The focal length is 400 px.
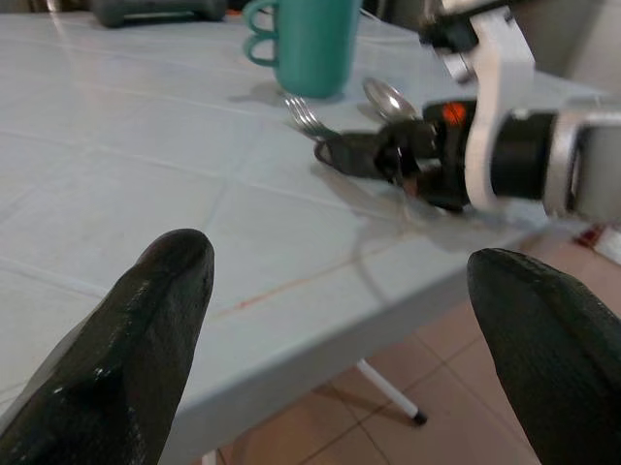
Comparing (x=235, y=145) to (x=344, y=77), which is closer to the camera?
(x=235, y=145)

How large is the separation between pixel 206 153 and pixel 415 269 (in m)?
0.17

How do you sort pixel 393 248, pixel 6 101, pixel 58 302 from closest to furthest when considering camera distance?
pixel 58 302
pixel 393 248
pixel 6 101

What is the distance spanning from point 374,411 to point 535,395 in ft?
2.96

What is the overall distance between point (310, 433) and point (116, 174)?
77.0cm

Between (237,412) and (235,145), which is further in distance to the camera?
(235,145)

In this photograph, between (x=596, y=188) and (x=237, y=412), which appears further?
(x=596, y=188)

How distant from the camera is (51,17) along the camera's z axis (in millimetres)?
602

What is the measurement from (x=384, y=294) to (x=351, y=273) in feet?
0.06

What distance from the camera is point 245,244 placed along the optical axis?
20.5cm

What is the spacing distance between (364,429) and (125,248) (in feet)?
2.66

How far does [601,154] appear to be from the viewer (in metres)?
0.17

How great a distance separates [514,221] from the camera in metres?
0.24

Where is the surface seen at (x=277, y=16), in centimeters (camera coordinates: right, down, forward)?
(-3.2, -18.3, 34.0)

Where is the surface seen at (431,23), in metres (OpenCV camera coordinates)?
(0.056, -0.100, 0.191)

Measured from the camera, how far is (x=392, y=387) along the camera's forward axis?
0.91 metres

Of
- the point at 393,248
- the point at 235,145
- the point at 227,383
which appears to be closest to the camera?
the point at 227,383

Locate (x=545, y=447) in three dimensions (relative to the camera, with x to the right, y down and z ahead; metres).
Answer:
(0.041, 0.038, 0.070)

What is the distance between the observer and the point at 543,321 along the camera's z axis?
0.07m

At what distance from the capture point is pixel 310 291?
182mm

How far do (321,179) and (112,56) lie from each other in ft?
1.15

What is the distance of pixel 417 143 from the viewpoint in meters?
0.22

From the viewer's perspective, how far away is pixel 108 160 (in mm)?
264
